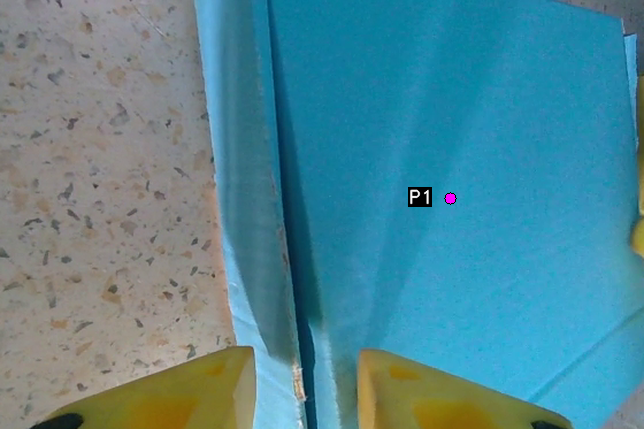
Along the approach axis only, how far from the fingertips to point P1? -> Still 3.9 cm.
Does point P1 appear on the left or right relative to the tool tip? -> Should be right.
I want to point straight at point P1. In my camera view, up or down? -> Go up.
